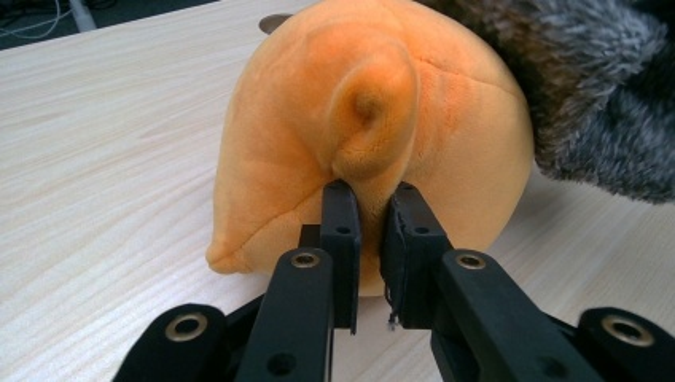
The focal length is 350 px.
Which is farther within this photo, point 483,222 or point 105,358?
point 105,358

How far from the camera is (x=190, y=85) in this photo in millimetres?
274

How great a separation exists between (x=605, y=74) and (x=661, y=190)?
0.052 meters

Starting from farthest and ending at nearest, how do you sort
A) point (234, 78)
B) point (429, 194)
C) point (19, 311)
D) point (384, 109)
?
point (234, 78) → point (19, 311) → point (429, 194) → point (384, 109)

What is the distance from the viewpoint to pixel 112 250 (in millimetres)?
179

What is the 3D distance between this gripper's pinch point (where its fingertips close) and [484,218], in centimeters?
4.4

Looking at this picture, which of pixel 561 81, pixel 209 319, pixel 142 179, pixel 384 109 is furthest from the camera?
pixel 142 179

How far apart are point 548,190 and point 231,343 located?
0.229 m

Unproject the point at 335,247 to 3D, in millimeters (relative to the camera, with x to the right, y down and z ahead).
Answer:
(0, 13, 77)

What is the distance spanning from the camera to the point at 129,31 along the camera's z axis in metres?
0.322

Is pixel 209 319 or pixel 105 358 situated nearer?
pixel 209 319

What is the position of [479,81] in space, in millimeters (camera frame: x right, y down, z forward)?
(42, -32, 100)

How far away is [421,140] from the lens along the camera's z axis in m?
0.096

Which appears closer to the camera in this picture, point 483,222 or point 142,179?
point 483,222

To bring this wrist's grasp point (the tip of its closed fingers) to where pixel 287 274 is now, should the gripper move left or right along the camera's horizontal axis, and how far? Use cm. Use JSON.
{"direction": "left", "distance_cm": 2.0}

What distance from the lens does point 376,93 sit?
0.081m

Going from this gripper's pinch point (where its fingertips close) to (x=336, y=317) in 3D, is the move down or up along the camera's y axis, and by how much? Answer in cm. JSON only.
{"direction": "down", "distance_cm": 2.3}

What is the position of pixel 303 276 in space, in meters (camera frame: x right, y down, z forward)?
(-0.006, 0.017, 0.067)

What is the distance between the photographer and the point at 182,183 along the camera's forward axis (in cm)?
21.1

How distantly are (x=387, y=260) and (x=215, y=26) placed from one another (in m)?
0.332

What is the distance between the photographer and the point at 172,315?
0.197 feet

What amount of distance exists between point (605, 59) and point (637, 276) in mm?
133

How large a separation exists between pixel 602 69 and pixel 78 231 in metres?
0.255

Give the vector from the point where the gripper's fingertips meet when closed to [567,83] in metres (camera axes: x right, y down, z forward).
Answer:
(0.080, -0.049, 0.022)

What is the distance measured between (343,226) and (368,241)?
0.069 ft

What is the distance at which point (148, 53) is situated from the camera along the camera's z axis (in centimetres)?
29.9

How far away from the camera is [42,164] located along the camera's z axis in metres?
0.213
